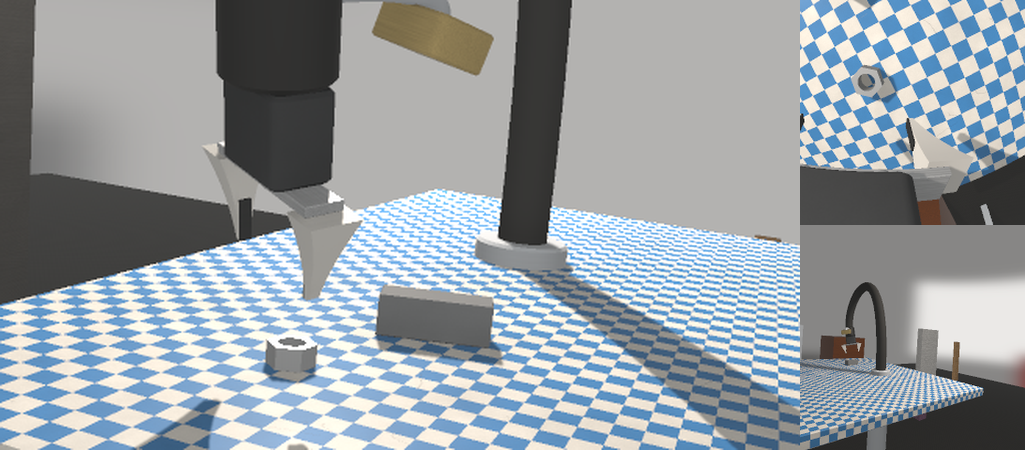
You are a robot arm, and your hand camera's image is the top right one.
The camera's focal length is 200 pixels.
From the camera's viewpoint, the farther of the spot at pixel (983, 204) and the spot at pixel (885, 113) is the spot at pixel (983, 204).
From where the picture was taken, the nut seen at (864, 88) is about 177 mm away.
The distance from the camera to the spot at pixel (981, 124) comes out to 202 mm.
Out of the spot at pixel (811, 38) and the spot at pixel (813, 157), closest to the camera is the spot at pixel (811, 38).
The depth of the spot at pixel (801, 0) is 149 mm.
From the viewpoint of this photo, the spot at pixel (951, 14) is 160 mm away.
